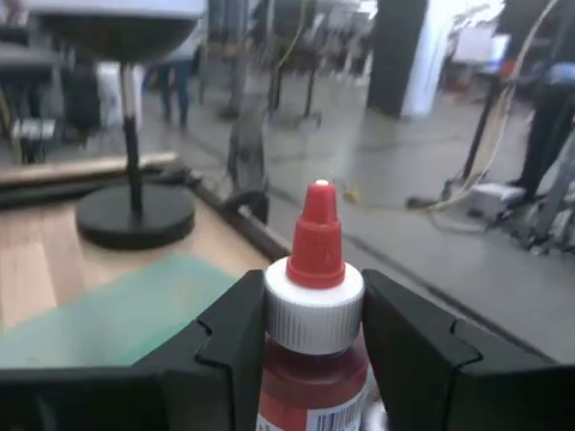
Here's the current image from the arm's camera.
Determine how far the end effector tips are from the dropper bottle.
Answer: 20 millimetres
